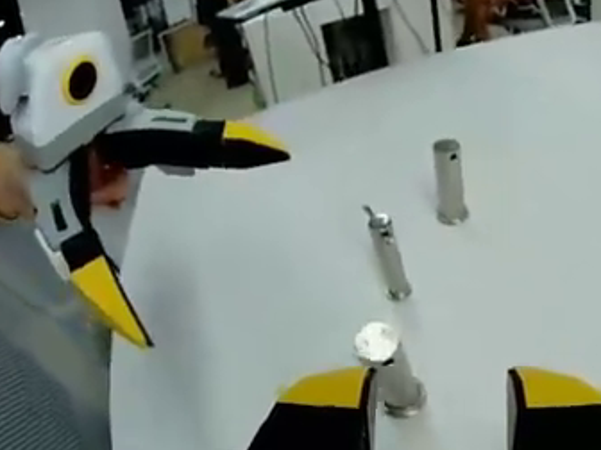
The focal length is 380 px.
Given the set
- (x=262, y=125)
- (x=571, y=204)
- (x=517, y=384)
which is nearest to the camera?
(x=517, y=384)

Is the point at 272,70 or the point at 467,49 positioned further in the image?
the point at 272,70

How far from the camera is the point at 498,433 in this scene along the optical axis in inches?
5.94

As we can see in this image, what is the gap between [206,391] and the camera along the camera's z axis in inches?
9.17

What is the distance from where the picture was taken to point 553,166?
0.279 metres

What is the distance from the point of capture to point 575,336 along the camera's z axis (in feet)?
0.550

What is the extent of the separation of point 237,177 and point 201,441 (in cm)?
29.8

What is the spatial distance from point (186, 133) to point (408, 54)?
2.069 meters

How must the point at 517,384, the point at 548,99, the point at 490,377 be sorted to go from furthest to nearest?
the point at 548,99, the point at 490,377, the point at 517,384

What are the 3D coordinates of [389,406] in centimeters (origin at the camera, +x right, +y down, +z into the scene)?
(4.0, 9.5, 17.8)

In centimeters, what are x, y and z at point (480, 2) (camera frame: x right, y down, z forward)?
(99.0, -135.7, 180.6)

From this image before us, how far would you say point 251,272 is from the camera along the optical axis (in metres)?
0.307

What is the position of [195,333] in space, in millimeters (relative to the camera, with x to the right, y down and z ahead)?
(-84, 81, 276)

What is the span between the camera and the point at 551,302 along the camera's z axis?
190mm

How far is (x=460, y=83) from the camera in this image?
1.534ft

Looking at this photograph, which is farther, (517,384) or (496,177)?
(496,177)

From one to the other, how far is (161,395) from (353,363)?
0.143 meters

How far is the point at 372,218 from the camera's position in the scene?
0.208 m

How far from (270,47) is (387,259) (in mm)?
1971

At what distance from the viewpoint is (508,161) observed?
1.001ft

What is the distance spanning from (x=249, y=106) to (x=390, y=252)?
2.871m

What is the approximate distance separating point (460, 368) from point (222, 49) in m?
3.722

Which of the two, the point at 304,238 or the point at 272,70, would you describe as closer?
the point at 304,238
